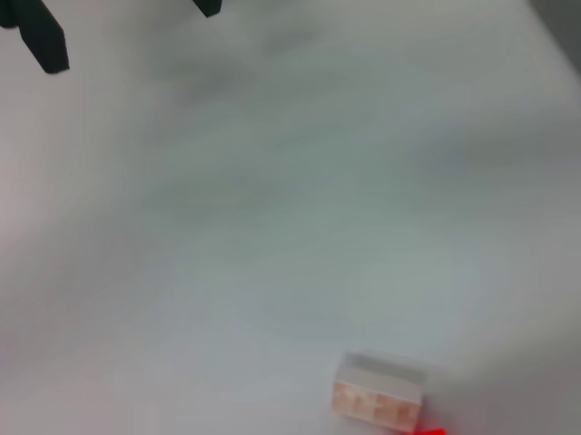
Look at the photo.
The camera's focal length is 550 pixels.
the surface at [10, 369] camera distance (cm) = 24.2
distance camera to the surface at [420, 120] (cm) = 26.8
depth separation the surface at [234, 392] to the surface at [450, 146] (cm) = 3.7
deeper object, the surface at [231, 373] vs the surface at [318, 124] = surface at [318, 124]
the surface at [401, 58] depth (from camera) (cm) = 28.8
